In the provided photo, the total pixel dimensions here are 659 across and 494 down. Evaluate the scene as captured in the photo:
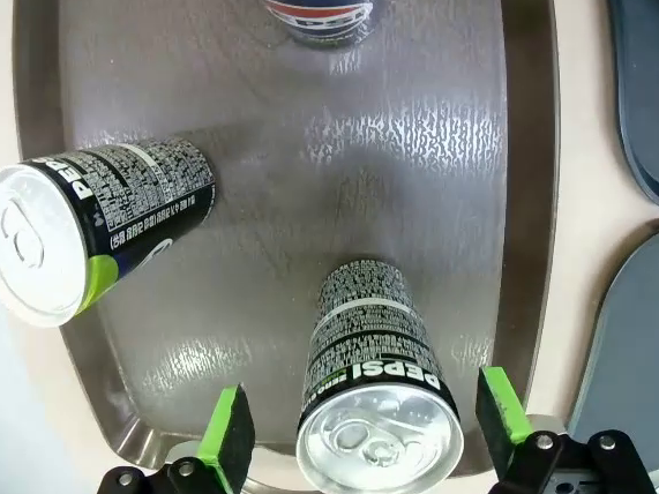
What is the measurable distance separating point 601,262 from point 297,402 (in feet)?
0.697

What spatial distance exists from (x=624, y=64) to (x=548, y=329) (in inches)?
6.64

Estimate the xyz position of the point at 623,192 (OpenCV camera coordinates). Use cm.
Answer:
(17.2, -3.5, 20.2)

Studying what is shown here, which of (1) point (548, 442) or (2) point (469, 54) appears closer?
(1) point (548, 442)

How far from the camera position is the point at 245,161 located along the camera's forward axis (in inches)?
8.19

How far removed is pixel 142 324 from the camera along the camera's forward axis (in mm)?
244

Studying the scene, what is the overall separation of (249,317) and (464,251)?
128mm

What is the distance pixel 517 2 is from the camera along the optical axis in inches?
6.71

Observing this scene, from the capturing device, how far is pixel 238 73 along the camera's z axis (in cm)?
19.4

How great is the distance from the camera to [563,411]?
25.3 cm

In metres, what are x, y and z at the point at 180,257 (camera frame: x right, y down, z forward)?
(-0.085, 0.005, 0.228)

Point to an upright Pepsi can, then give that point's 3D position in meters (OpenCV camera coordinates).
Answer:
[377,376], at (0.014, 0.037, 0.115)

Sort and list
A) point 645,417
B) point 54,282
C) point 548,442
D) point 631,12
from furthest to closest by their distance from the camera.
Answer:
point 645,417 > point 631,12 > point 54,282 > point 548,442

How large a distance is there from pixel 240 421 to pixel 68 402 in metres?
0.252

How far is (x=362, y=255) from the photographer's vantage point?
0.728ft

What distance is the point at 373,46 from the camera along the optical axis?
0.187m

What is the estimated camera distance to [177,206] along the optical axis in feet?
0.524

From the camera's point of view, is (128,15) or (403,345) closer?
(403,345)
